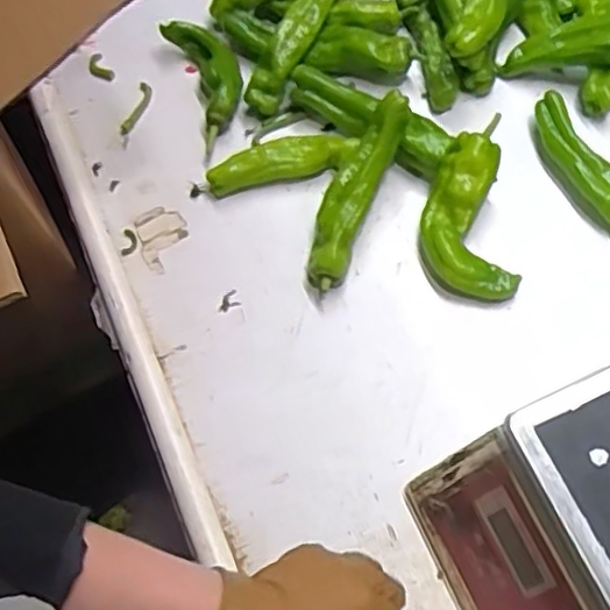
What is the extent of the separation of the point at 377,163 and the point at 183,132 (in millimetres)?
197

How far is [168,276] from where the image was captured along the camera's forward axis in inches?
25.38

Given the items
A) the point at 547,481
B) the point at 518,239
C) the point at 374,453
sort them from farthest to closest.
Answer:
the point at 518,239 > the point at 374,453 > the point at 547,481

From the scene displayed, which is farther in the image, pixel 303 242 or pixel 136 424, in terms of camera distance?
pixel 136 424

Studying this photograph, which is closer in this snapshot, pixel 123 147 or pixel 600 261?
pixel 600 261

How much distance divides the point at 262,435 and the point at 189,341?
10.4 centimetres

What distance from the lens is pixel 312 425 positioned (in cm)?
58.1

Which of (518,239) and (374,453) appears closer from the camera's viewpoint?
(374,453)

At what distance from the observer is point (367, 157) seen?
62.1 centimetres

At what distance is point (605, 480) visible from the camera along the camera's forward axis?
0.44m

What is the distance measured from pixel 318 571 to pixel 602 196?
393 millimetres

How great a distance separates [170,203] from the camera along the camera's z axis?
670mm

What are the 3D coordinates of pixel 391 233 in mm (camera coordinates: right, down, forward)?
(78, -63, 644)

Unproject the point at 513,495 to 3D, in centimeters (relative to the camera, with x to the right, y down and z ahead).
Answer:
(14.1, 12.8, 47.9)

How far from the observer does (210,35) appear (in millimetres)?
724

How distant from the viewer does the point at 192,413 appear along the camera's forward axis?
59.3cm

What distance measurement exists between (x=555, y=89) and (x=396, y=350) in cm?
30.1

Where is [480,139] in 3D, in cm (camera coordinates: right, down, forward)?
(14.8, -13.8, 60.2)

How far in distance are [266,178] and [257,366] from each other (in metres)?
0.17

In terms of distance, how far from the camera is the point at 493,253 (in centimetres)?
62.8

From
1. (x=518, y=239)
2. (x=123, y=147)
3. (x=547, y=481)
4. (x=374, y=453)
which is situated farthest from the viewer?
(x=123, y=147)

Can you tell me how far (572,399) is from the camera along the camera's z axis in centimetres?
46.6

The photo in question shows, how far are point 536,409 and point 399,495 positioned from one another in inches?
5.48
